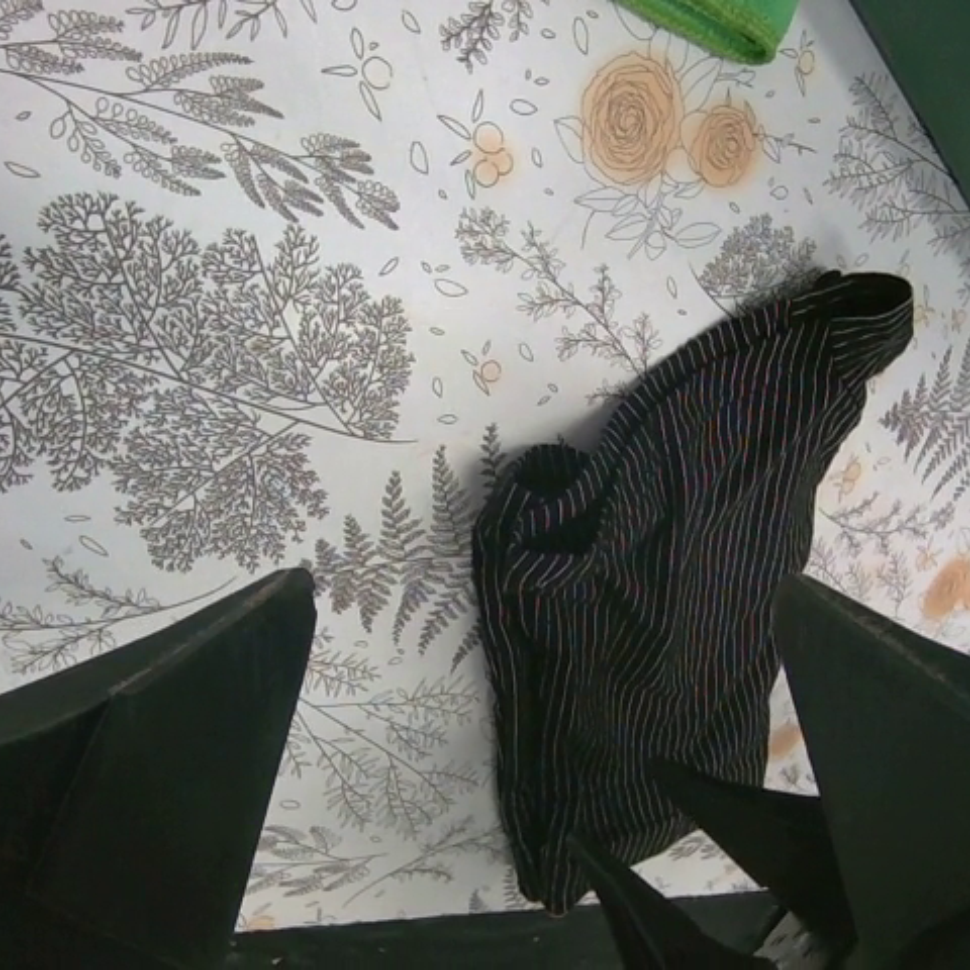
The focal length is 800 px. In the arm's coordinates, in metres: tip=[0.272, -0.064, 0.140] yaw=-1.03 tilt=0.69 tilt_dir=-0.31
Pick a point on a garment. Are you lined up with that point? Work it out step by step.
Garment: pixel (631, 564)
Spot straight below the gripper: (336, 405)
Error right in the image ≈ 0.099 m
Error up in the image ≈ -0.076 m
Image right, in the arm's axes = (cos(yaw), sin(yaw)) = (cos(-1.03), sin(-1.03)) = (0.515, -0.857)
Image up, in the arm's axes = (-sin(yaw), cos(yaw)) = (0.857, 0.515)
Move = error right × image right + error up × image up = 0.099 × (0.515, -0.857) + (-0.076) × (0.857, 0.515) = (-0.014, -0.124) m
New position = tip + move = (0.272, -0.064) + (-0.014, -0.124) = (0.258, -0.188) m
Length of the move = √((-0.014)² + (-0.124)²) = 0.125 m
Lined up (within 0.02 m)? 0.125 ≥ 0.02, so no
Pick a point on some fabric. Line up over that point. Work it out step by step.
Fabric: pixel (742, 31)
Spot straight below the gripper: (336, 405)
Error right in the image ≈ 0.133 m
Error up in the image ≈ 0.105 m
Image right, in the arm's axes = (cos(yaw), sin(yaw)) = (cos(-1.03), sin(-1.03)) = (0.515, -0.857)
Image up, in the arm's axes = (-sin(yaw), cos(yaw)) = (0.857, 0.515)
Move = error right × image right + error up × image up = 0.133 × (0.515, -0.857) + 0.105 × (0.857, 0.515) = (0.158, -0.060) m
New position = tip + move = (0.272, -0.064) + (0.158, -0.060) = (0.430, -0.124) m
Length of the move = √(0.158² + (-0.060)²) = 0.169 m
Lined up before the move (within 0.02 m)? 0.169 ≥ 0.02, so no
